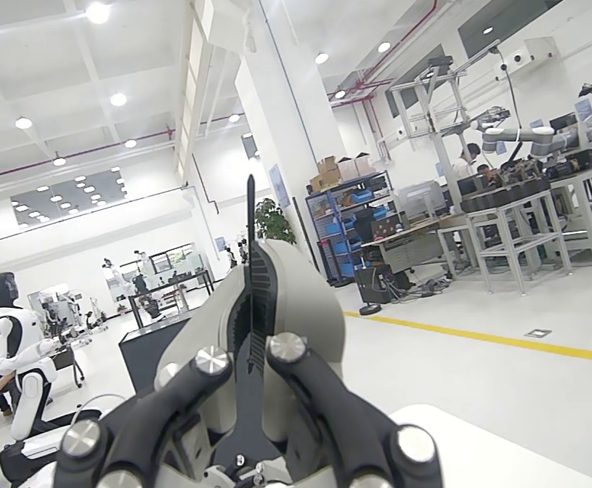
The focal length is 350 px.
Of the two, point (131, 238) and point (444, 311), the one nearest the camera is point (444, 311).
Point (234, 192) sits 6.14m from the camera.
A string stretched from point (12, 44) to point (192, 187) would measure 3.33m.
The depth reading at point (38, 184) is 5.81m.
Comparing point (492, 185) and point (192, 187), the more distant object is point (192, 187).
